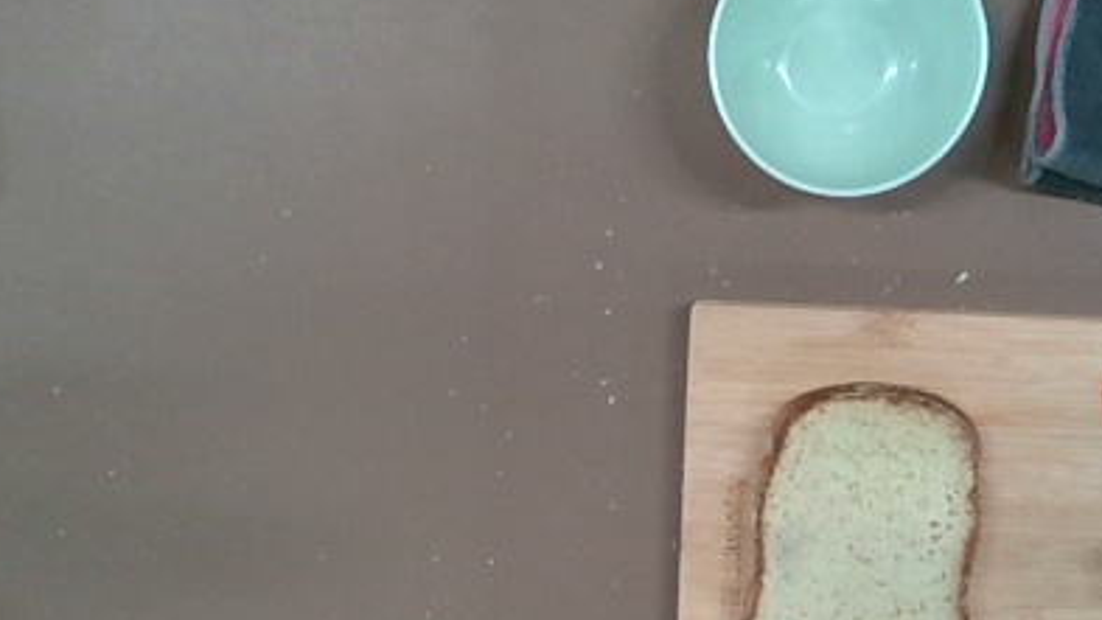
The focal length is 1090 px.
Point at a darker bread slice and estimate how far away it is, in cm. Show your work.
Location: (870, 492)
Endpoints: (758, 514), (976, 533)
Apparent span = √((976 - 758)² + (533 - 514)²) = 219 px
Real span ≈ 10.8 cm
Depth = focal length · real span / apparent span = 1090 · 10.8 / 219 = 53.8 cm
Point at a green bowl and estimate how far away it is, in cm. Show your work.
Location: (851, 37)
Endpoints: (710, 51), (988, 51)
Apparent span = 988 - 710 = 278 px
Real span ≈ 11.8 cm
Depth = focal length · real span / apparent span = 1090 · 11.8 / 278 = 46.3 cm
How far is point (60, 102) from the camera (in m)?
0.53
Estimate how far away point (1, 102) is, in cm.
53.1
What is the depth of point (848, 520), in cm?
54.0
